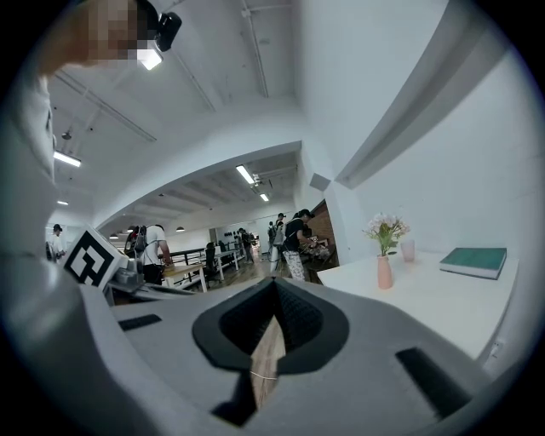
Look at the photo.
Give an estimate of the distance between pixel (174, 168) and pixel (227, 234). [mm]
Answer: ~3663 millimeters.
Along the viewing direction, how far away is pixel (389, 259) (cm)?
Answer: ~58.4 centimeters.
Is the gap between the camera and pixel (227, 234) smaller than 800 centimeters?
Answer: Yes.
